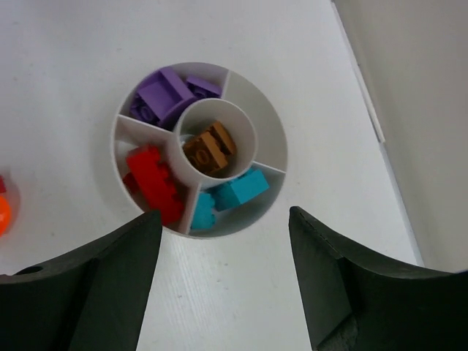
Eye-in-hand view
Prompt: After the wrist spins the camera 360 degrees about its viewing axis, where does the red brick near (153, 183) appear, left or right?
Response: left

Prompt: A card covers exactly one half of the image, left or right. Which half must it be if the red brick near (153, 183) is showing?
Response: right

